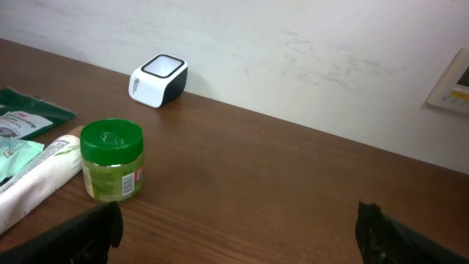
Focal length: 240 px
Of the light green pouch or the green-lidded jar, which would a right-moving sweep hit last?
the green-lidded jar

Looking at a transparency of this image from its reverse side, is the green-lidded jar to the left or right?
right

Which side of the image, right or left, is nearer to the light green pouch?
left

